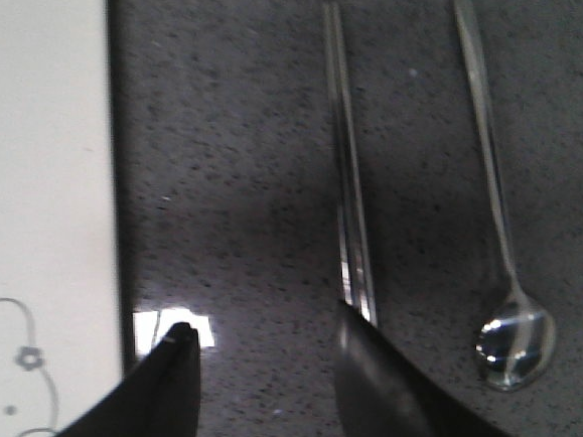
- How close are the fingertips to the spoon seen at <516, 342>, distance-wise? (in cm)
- 15.7 cm
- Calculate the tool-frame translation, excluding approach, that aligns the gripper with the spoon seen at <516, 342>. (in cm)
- right by 11.1 cm, then down by 6.0 cm
